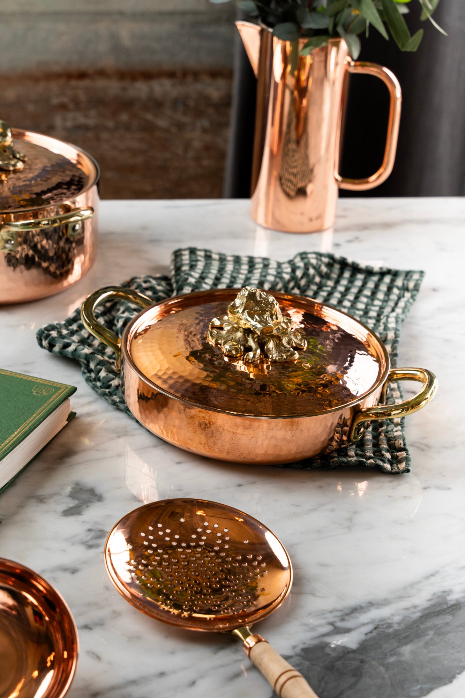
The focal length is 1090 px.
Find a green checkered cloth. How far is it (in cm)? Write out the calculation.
Position in the image: (260, 272)
Endpoints: (43, 328), (397, 339)
Size in pixels = √((397 − 43)² + (339 − 328)²) = 354 px
Actual size ≈ 38.9 cm
Distance = focal length × actual size / size in pixels = 1090 × 38.9 / 354 = 119.8 cm
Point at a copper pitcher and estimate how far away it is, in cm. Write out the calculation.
Position in the image: (305, 128)
Endpoints: (305, 40), (305, 231)
Size in pixels = 231 − 40 = 191 px
Actual size ≈ 23.0 cm
Distance = focal length × actual size / size in pixels = 1090 × 23.0 / 191 = 131.3 cm
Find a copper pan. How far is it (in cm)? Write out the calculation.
Position in the image: (251, 376)
Endpoints: (84, 323), (430, 398)
Size in pixels = √((430 − 84)² + (398 − 323)²) = 354 px
Actual size ≈ 30.6 cm
Distance = focal length × actual size / size in pixels = 1090 × 30.6 / 354 = 94.2 cm
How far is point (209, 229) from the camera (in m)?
1.400
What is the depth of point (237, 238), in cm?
137.3
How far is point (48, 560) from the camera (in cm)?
84.5
